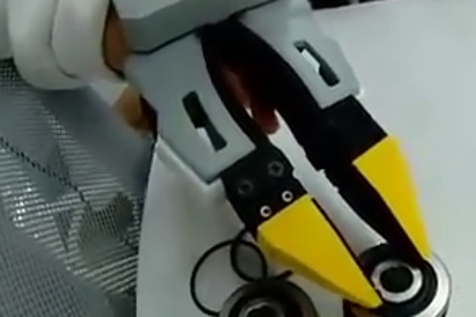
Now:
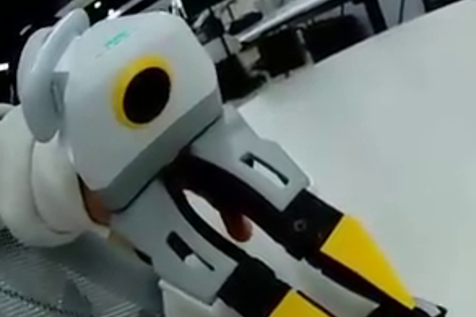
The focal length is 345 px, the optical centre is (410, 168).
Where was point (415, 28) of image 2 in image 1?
out of view
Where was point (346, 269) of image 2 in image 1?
[373, 192]
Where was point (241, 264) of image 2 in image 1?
[259, 148]
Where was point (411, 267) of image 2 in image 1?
[433, 218]
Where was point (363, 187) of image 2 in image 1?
[397, 125]
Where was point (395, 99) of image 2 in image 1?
[448, 55]
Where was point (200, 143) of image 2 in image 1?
[256, 14]
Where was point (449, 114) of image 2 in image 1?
out of view
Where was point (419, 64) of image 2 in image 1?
out of view
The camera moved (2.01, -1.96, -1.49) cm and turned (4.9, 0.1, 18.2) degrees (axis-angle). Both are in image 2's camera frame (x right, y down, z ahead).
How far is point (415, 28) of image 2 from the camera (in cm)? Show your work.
Same point in image 1: out of view, so can't triangulate
Estimated depth ≈ 59.0 cm
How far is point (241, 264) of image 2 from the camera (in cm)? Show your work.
Same point in image 1: (259, 148)
Lens distortion: too large to triangulate
Estimated depth ≈ 12.0 cm
